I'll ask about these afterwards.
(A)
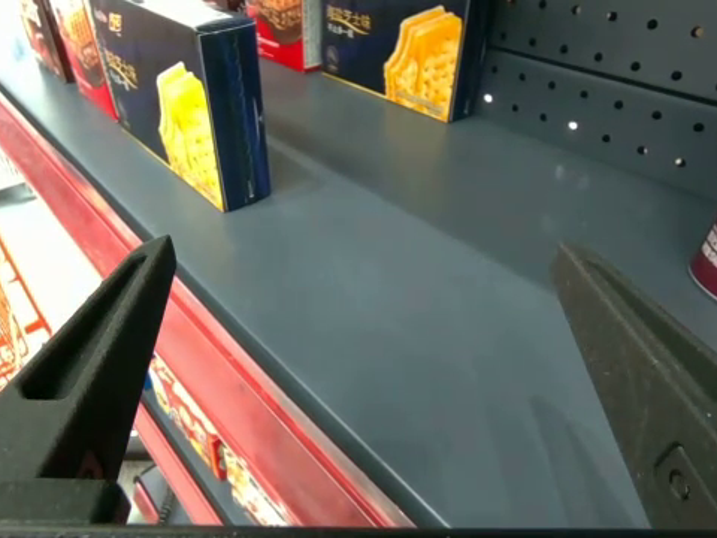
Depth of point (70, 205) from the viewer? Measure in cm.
35.3 centimetres
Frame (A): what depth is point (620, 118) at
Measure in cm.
35.6 centimetres
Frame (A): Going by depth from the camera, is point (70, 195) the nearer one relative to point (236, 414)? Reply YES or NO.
NO
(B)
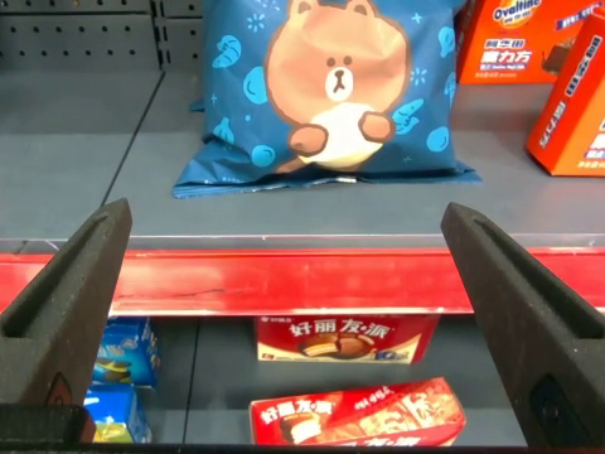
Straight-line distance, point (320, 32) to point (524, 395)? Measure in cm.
20.4 centimetres
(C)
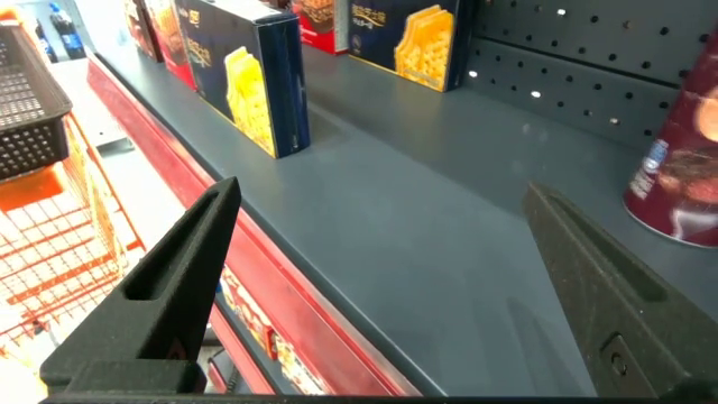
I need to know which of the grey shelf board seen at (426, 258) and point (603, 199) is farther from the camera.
point (603, 199)
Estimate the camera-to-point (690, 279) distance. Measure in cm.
22.8 centimetres
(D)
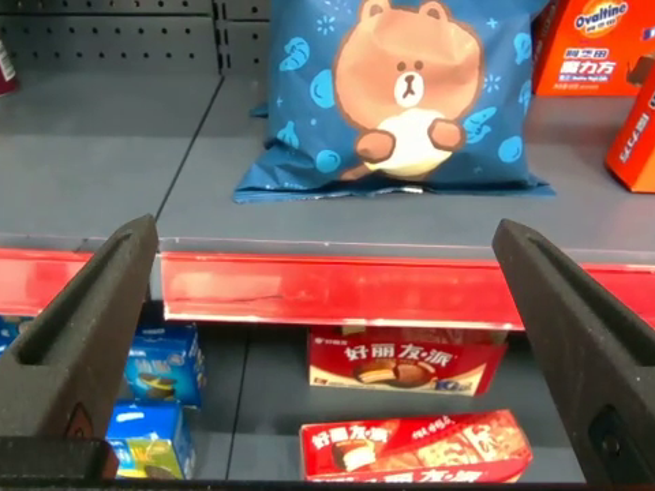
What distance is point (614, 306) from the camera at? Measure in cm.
9.5 centimetres
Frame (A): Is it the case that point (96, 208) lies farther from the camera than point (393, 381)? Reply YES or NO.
YES
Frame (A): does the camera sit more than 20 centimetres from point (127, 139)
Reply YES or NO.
YES
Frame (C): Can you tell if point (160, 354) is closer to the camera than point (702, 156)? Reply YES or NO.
YES
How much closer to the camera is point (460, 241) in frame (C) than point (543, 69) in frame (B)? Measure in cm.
17.4 centimetres
